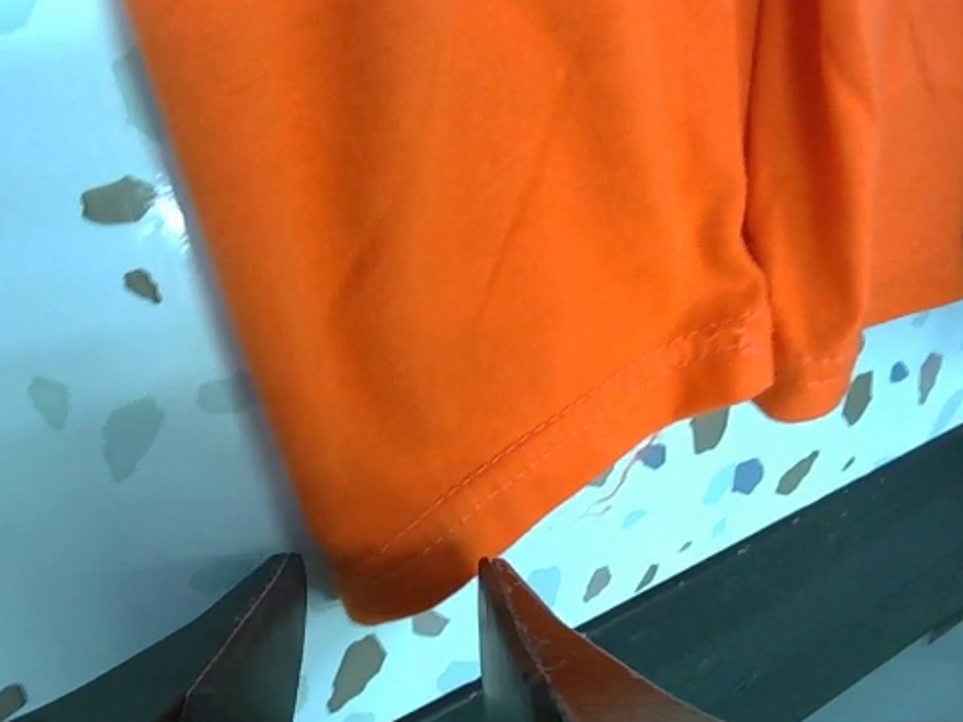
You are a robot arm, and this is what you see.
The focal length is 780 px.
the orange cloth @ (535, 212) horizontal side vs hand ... right
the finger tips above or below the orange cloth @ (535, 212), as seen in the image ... below
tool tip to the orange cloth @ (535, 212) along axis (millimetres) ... 43
